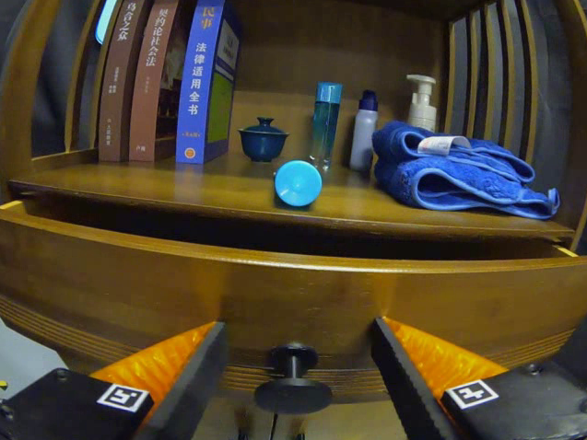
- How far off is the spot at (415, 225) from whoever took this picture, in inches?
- 7.5 inches
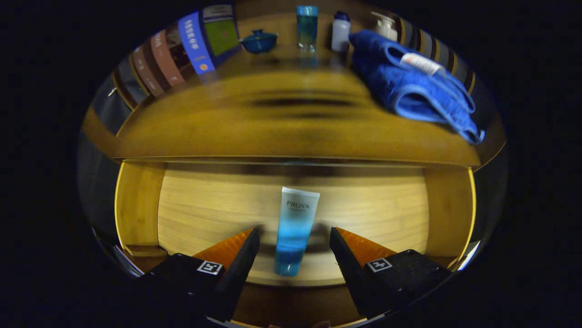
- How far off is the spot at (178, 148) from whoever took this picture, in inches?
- 3.8 inches
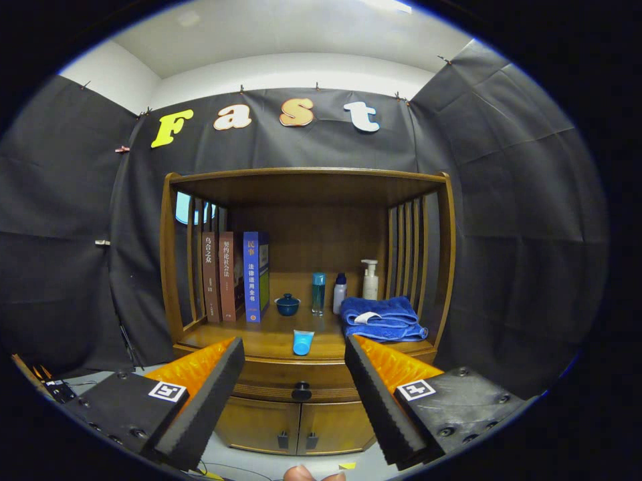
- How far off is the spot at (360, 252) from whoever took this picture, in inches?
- 28.3 inches
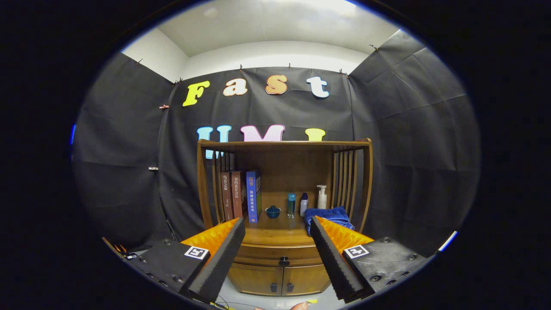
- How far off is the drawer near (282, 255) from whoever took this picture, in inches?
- 14.8 inches
